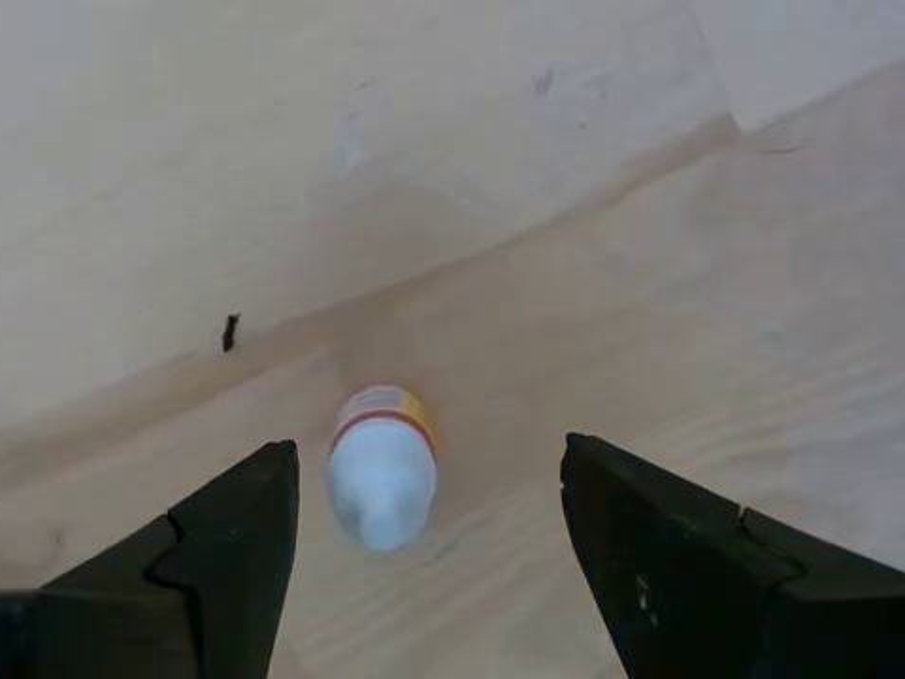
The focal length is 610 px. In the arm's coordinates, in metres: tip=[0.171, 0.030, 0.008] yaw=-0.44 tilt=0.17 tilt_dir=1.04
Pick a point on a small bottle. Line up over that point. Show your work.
Small bottle: pixel (383, 449)
Spot straight below the gripper: (425, 452)
Error right in the image ≈ -0.008 m
Error up in the image ≈ 0.005 m
Image right, in the arm's axes = (cos(yaw), sin(yaw)) = (cos(-0.44), sin(-0.44)) = (0.905, -0.426)
Image up, in the arm's axes = (-sin(yaw), cos(yaw)) = (0.426, 0.905)
Move = error right * image right + error up * image up = -0.008 * (0.905, -0.426) + 0.005 * (0.426, 0.905) = (-0.005, 0.008) m
Target = tip + move = (0.171, 0.030) + (-0.005, 0.008) = (0.166, 0.038) m
Distance to move = sqrt((-0.005)^2 + 0.008^2) = 0.009 m
Lined up before moving (within 0.02 m)? 0.009 < 0.02, so yes
